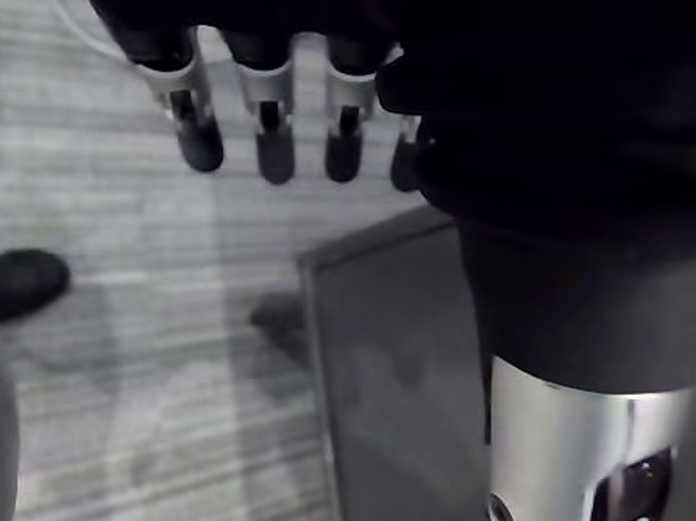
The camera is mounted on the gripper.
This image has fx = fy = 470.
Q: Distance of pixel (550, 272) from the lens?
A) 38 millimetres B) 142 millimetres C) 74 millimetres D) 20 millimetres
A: C
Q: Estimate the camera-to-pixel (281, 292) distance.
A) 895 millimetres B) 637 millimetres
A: B
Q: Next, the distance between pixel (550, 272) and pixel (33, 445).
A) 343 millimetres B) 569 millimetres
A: B
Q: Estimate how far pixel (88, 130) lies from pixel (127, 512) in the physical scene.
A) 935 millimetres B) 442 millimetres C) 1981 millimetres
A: B
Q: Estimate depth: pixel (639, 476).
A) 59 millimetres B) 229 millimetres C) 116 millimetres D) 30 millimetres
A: C
